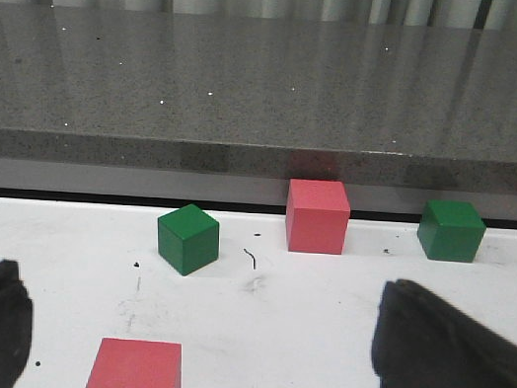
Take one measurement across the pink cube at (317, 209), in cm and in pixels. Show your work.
True span ≈ 8.0 cm
Opposite edges: (315, 251), (320, 180)
Span in the image = sqrt((320 - 315)^2 + (251 - 180)^2) = 71 px
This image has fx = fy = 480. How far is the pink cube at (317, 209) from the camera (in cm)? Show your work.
Distance from the camera = focal length * true span / span in the image = 480 * 8.0 / 71 = 54.1 cm
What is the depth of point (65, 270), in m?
0.503
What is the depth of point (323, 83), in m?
0.729
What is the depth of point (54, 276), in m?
0.494
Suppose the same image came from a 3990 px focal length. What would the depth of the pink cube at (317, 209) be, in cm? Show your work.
Distance from the camera = focal length * true span / span in the image = 3990 * 8.0 / 71 = 449.6 cm
